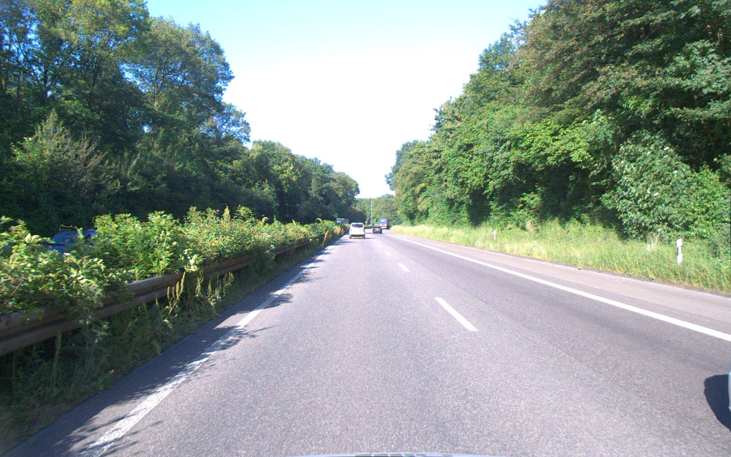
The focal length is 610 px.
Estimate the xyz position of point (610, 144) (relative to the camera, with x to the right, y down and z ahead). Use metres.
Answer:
(10.98, -3.51, 28.19)

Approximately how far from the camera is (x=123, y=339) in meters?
6.78

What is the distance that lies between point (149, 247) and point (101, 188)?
4365cm

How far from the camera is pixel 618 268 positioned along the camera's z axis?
2015 cm

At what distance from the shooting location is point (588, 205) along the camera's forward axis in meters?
33.2

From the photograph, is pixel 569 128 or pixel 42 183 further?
pixel 42 183

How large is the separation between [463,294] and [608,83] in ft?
42.5

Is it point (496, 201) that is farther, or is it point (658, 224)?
point (496, 201)

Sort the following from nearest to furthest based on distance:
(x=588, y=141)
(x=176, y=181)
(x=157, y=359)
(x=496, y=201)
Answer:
(x=157, y=359) → (x=588, y=141) → (x=496, y=201) → (x=176, y=181)

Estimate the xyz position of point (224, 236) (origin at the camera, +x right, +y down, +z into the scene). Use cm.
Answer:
(-308, 24, 1293)

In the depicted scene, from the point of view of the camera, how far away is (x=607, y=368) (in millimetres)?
6591

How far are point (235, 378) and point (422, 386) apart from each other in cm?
185

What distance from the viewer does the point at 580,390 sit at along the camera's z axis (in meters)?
5.73

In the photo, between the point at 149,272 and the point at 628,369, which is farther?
the point at 149,272

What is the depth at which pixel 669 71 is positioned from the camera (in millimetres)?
20602

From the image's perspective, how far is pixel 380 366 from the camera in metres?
6.61

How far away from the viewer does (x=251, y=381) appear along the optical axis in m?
6.06

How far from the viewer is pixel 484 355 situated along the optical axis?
7.22 m

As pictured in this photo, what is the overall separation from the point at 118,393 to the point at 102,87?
63811 millimetres

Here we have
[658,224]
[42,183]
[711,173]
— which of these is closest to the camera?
[711,173]

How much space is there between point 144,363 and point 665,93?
959 inches

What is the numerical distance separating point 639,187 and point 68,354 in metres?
22.3

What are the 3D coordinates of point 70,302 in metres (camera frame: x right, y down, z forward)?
(-2.80, 0.69, 5.72)
